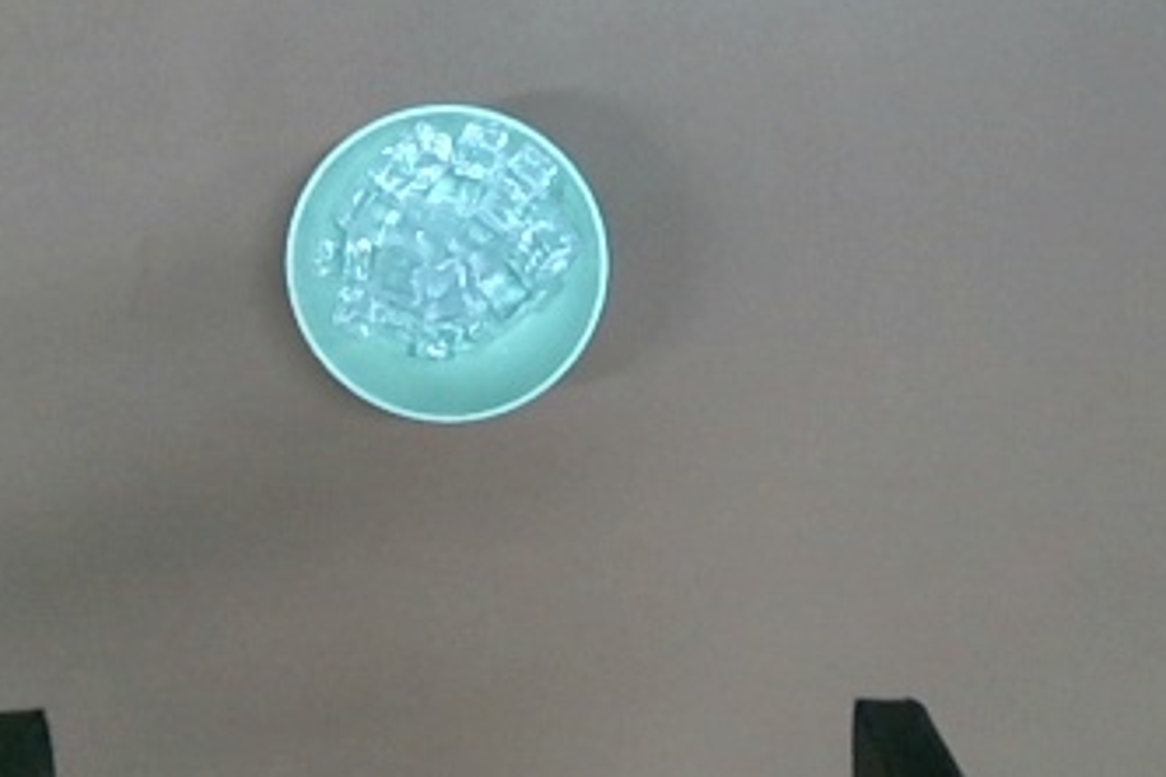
**Question:** Before I do anything, I need to know how wide the bowl is.
**Answer:** 13.8 centimetres

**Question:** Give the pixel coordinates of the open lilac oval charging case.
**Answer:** Not visible

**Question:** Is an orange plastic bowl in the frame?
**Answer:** No

